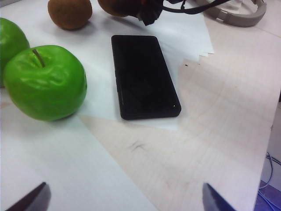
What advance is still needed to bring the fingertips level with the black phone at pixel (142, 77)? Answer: 8.1 inches.
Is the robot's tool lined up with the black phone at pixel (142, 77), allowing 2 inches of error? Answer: Yes.
